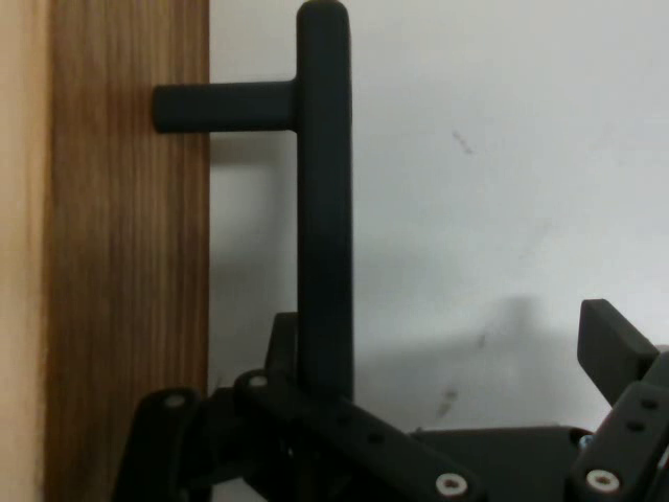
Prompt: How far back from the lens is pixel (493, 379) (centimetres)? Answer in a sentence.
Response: It's roughly 21.7 centimetres from the lens.

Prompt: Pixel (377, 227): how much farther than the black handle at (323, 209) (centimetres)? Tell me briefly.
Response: By about 7.9 centimetres.

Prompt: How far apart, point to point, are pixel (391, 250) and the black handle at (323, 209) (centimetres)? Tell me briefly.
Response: Around 8.1 centimetres, point to point.

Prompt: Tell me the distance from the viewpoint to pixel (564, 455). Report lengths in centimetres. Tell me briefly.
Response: Around 10.9 centimetres.

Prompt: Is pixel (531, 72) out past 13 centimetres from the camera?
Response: yes

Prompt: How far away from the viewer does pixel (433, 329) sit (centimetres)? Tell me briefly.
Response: 22.1 centimetres, roughly.

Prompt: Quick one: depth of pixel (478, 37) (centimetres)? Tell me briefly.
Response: Somewhere near 22.9 centimetres.

